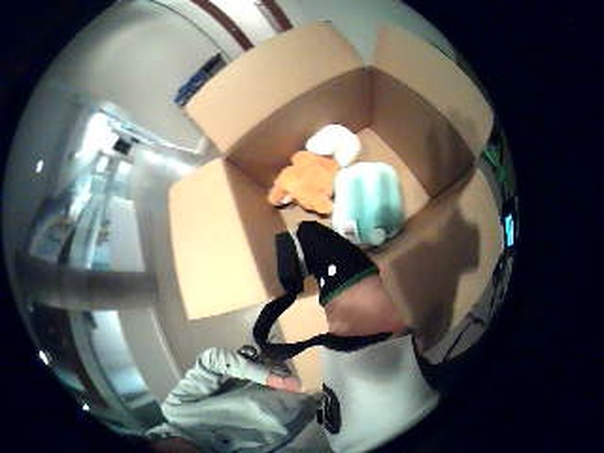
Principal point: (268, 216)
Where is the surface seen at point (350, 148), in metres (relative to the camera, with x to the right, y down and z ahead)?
(0.128, -0.107, 0.196)

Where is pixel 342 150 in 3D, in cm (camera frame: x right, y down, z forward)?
(11.7, -10.5, 20.2)

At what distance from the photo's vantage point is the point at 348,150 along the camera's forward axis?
0.198 m

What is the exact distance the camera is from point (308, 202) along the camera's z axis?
0.739ft

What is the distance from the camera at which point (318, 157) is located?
22.2 centimetres

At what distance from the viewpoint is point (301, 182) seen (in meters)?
0.226

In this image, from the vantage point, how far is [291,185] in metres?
0.232

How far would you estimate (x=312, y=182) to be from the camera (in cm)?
22.1

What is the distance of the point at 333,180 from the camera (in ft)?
0.704

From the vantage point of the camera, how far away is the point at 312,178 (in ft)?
0.723

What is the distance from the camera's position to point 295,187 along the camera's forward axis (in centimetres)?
22.9
